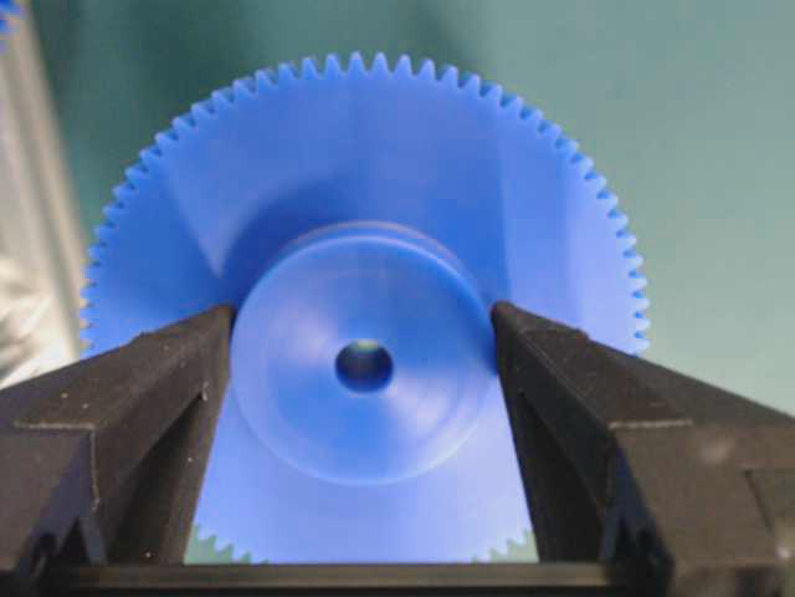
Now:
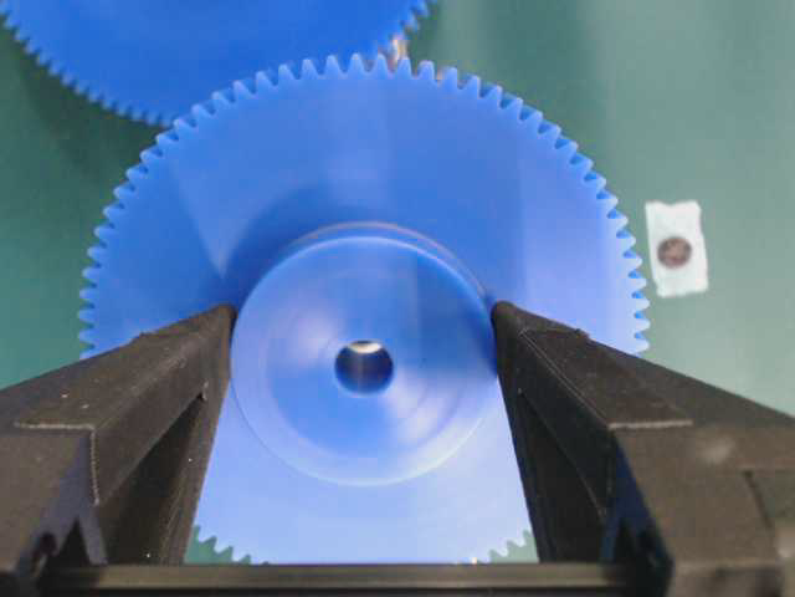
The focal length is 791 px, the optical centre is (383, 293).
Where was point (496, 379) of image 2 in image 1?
moved
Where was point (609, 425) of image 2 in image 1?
on the gripper
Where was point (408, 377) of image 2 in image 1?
moved
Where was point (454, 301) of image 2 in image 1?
moved
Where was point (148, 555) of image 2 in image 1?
on the gripper
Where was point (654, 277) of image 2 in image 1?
hidden
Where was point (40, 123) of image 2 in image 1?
out of view
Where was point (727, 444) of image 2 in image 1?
on the gripper
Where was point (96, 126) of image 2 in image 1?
out of view
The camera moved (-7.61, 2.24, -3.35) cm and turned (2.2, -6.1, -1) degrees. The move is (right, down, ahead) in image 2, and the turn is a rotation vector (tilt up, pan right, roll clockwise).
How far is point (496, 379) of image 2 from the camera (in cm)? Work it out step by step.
Match in image 1: it moved, so can't triangulate
Depth ≈ 16.0 cm
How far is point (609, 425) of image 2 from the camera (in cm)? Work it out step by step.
Match in image 1: it moves with the camera, so can't triangulate
Depth ≈ 9.9 cm
